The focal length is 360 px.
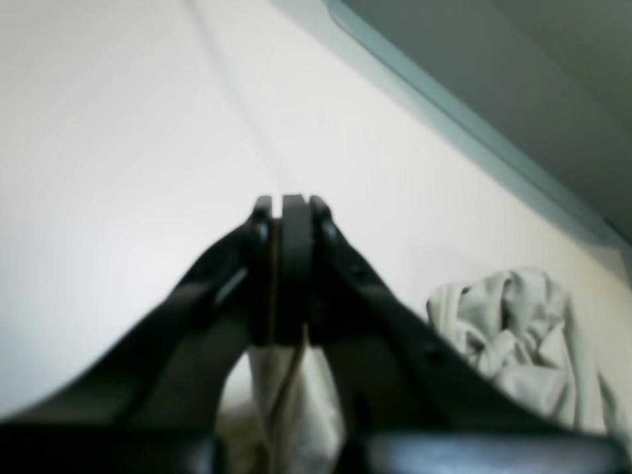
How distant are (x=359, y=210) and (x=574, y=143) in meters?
0.426

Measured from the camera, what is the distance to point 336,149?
0.332 metres

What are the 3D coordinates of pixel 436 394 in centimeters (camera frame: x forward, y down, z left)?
(5.7, 2.4, -1.9)

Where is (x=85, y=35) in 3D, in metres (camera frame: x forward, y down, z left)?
(0.243, -0.145, 0.166)

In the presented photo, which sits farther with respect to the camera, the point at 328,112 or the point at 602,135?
the point at 602,135

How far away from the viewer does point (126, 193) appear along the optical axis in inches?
7.85

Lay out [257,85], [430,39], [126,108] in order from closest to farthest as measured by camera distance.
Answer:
[126,108]
[257,85]
[430,39]

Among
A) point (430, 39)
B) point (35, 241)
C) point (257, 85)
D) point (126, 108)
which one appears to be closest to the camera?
point (35, 241)

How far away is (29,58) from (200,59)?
126 millimetres

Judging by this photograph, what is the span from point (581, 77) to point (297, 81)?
0.382m

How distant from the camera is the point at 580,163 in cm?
56.4

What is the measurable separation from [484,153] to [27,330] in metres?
0.532

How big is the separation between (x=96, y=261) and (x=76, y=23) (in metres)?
0.194

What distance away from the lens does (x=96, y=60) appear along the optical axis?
237 millimetres

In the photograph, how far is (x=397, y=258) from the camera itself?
29.9 cm

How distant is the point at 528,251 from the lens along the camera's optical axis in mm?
426

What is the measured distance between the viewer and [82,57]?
23.2cm

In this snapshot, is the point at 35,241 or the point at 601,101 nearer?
the point at 35,241

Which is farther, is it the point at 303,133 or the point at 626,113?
the point at 626,113

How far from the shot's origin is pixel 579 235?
1.749 ft

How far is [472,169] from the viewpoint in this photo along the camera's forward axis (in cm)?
46.2

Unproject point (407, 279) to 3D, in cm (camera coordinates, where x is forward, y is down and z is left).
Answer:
(29.2, 3.4, -7.2)

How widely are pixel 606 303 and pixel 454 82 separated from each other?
0.343 m
